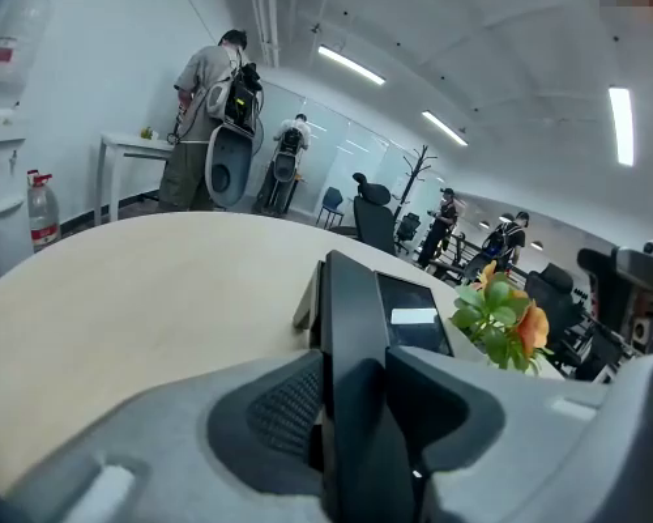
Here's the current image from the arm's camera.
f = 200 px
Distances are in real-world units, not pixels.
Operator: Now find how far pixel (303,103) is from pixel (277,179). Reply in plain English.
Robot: I'd say 2.17 m.
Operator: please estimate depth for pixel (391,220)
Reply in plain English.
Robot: Approximately 1.25 m.
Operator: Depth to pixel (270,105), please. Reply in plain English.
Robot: Roughly 3.35 m.
